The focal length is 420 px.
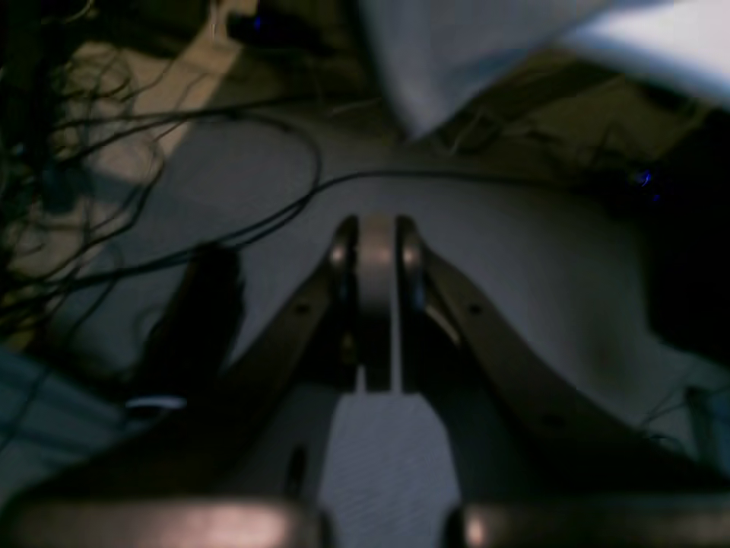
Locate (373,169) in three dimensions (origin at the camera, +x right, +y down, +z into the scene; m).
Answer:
(0.025, -0.270, 1.074)

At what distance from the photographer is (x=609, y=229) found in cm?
114.1

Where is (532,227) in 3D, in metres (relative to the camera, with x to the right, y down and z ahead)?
(0.448, -0.123, 1.089)

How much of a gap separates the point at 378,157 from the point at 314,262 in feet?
1.178

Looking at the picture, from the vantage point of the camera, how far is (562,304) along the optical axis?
0.998 meters

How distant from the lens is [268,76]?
3.760 ft

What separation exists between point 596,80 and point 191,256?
1.478 metres

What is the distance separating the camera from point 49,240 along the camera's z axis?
32.51 inches

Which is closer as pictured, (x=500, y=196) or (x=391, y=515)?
(x=391, y=515)

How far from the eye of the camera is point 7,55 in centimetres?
76.9

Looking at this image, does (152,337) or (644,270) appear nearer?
(152,337)

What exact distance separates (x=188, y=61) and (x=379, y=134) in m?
0.534

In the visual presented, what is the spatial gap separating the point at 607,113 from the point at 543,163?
40.8cm

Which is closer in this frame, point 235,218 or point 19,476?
point 19,476

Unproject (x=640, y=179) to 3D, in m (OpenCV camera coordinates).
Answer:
(0.802, -0.275, 1.169)

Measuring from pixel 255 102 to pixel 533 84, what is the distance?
2.997 feet

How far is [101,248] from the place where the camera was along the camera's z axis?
0.840 metres

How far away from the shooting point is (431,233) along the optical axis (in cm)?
101.8

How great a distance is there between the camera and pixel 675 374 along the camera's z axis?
3.181ft

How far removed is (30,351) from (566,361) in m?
1.050

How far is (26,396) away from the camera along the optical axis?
0.997 ft
